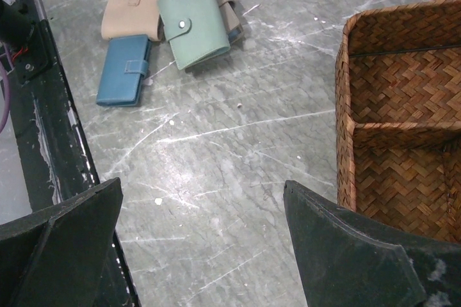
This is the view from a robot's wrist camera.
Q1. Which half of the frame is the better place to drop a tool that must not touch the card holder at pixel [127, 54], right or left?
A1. right

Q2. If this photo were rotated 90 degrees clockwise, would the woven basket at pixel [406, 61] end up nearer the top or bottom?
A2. bottom

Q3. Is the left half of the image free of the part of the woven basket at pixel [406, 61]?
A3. yes

